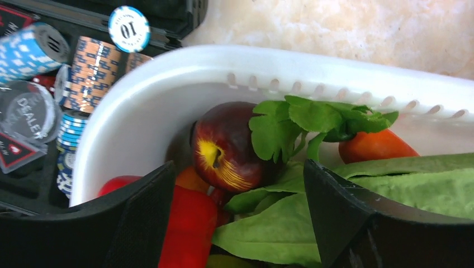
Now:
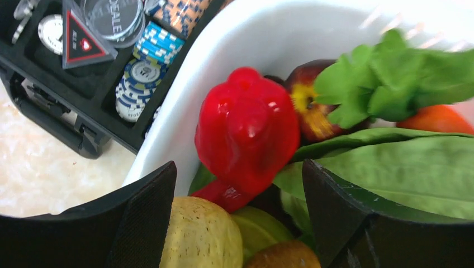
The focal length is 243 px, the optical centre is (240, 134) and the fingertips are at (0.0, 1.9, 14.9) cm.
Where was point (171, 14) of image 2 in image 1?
[78, 101]
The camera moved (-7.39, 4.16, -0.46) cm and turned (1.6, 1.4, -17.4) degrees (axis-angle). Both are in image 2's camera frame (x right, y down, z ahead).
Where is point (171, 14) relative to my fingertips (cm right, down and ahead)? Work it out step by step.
Match in image 1: (78, 101)
Lens distortion: small
Without the rotation = (78, 101) rotated by (-1.6, -1.4, 17.4) degrees = (87, 59)
Disparity in x = 87 − 171 = -84 px
Pixels from centre = 87 − 240 = -153 px
Depth = (focal length × move right − pixels from centre × move ahead) / disparity = (243 × (-7.39) − (-153) × (-0.46)) / (-84) = (-1795.77 − 70.38) / (-84) = -1866.15 / (-84) = 22.2 cm
Right of the camera ≈ -6.5 cm
Down from the camera ≈ -11.1 cm
From the fingertips = (right, down, depth) − fingertips = (-6.5, -11.1, 22.2) − (0.0, 1.9, 14.9) = (-6.5, -13.0, 7.3) cm
Would the fingertips close on that exact spot? no
